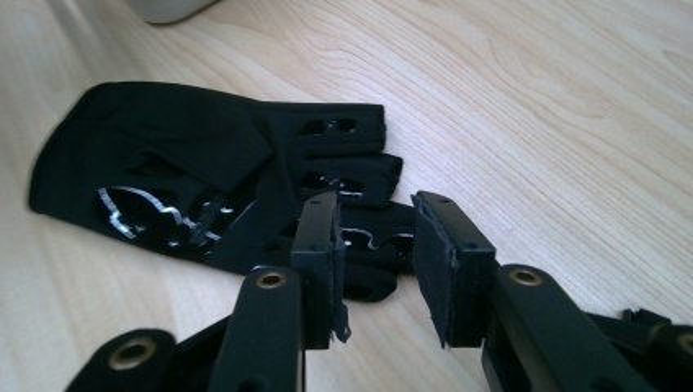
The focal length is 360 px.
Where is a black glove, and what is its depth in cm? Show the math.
Location: (182, 167)
Endpoints: (38, 161), (389, 197)
Size in the image = sqrt((389 - 38)^2 + (197 - 161)^2) = 353 px
Physical size ≈ 18.3 cm
Distance = focal length * physical size / size in the image = 360 * 18.3 / 353 = 18.7 cm
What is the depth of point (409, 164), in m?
0.185
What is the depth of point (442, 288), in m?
0.078
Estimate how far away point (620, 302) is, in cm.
14.7
